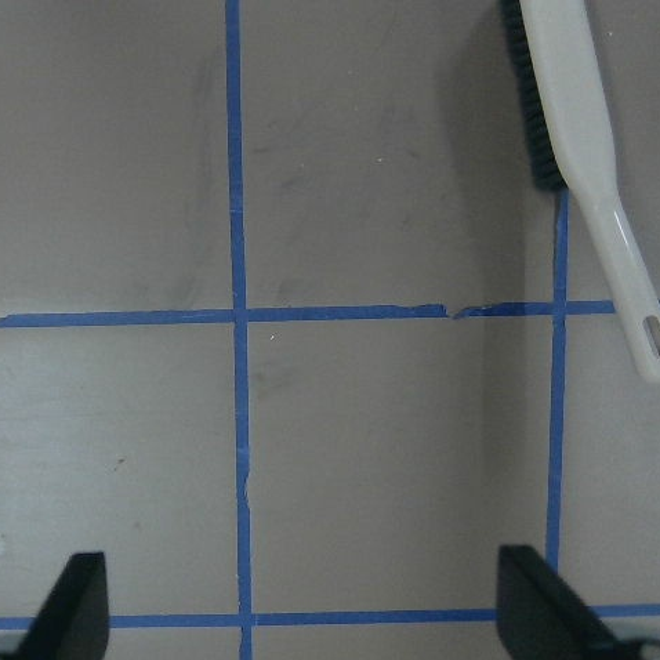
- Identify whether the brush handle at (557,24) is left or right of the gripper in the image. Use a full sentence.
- Relative to the gripper, the brush handle at (557,24) is on the right.
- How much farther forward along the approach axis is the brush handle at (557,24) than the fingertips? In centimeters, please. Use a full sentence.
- The gripper's remaining advance to be level with the brush handle at (557,24) is 26.8 cm.
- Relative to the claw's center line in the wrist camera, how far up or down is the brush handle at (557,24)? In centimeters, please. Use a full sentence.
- Measured in the wrist cam image, the brush handle at (557,24)'s vertical distance from the end effector's aim line is 23.1 cm up.
